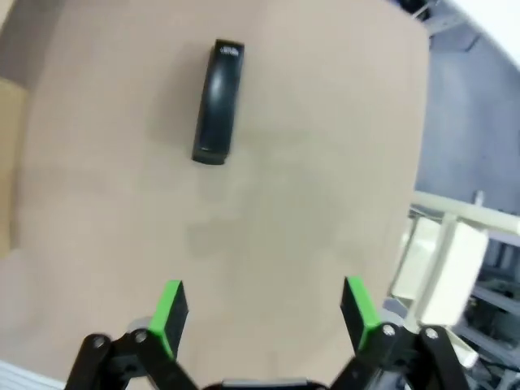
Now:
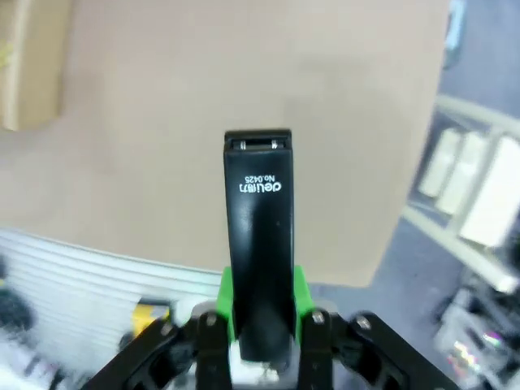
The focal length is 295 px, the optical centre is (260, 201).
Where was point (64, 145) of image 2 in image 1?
[22, 280]
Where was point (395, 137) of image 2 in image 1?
[370, 270]
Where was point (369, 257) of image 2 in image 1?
hidden
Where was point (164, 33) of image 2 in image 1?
[131, 170]
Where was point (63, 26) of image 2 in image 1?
[17, 140]
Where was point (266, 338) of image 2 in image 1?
moved
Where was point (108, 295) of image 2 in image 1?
out of view
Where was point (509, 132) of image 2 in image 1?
[466, 219]
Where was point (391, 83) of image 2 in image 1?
[368, 218]
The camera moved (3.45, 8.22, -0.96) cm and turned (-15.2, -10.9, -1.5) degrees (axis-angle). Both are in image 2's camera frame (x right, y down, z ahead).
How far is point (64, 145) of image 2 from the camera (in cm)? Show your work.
Match in image 1: (22, 280)
Lens distortion: too large to triangulate
Depth ≈ 32.4 cm
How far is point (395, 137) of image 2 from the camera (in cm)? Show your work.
Match in image 1: (370, 270)
Lens distortion: too large to triangulate
Depth ≈ 34.3 cm
